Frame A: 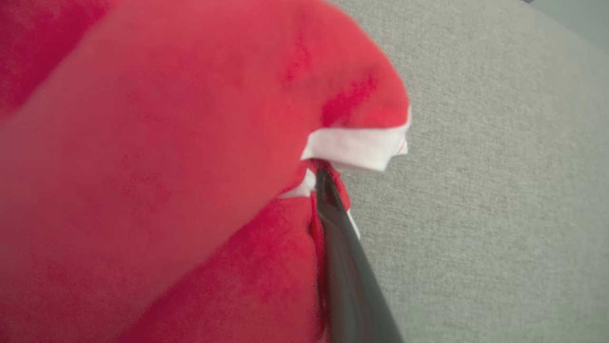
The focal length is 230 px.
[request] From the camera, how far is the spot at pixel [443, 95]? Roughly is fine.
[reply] ~14 centimetres
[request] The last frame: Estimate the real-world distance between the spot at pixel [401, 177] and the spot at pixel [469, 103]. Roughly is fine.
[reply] ~7 centimetres
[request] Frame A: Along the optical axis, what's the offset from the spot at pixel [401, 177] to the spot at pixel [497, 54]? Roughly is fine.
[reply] ~3 centimetres
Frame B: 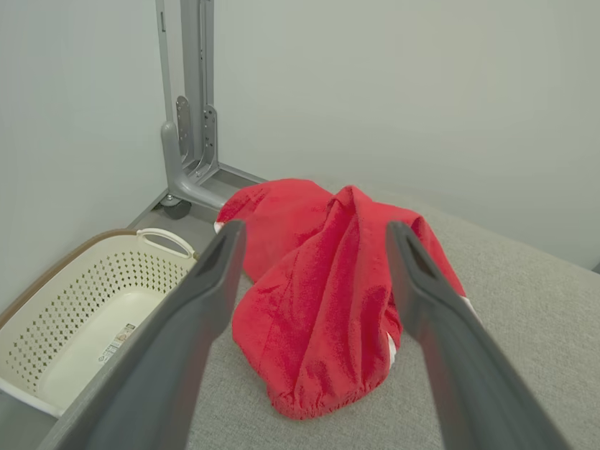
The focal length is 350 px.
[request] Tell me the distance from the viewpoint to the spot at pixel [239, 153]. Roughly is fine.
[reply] ~79 centimetres
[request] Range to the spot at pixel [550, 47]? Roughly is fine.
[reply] ~48 centimetres
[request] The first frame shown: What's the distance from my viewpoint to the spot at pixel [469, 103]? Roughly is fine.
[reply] ~14 centimetres
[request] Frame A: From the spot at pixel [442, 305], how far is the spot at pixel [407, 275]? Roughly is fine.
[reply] ~3 centimetres
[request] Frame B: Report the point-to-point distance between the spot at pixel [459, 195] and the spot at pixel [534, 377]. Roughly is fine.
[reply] ~42 centimetres
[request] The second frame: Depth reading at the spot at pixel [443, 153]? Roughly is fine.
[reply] ~63 centimetres
